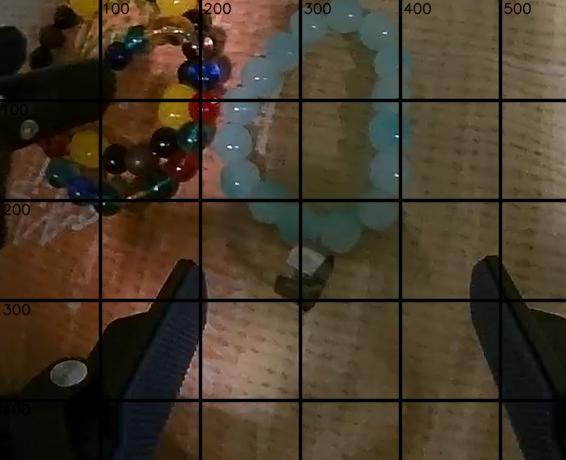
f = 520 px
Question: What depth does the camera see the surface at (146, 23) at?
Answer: 16.7 centimetres

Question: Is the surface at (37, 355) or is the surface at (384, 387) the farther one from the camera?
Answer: the surface at (37, 355)

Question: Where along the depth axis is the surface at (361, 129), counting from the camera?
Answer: 14.3 centimetres

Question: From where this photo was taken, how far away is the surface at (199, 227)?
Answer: 15.2 centimetres

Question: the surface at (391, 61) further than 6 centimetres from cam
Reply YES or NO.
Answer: YES

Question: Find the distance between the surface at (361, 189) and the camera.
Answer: 14.1 centimetres

